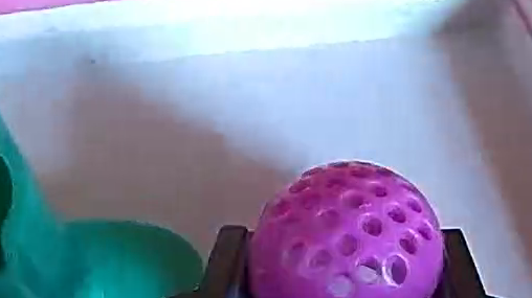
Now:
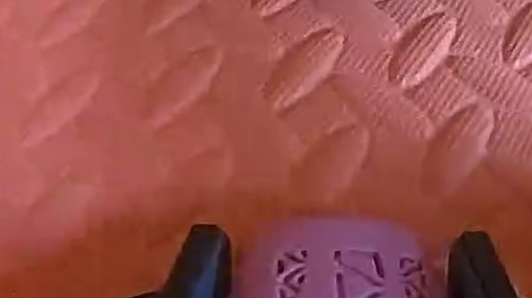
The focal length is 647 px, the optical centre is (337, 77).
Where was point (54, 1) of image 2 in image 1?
out of view
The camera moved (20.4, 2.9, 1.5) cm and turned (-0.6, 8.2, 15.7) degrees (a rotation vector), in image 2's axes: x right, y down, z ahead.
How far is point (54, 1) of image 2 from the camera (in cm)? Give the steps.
Same point in image 1: out of view, so can't triangulate
Estimated depth ~ 17.2 cm
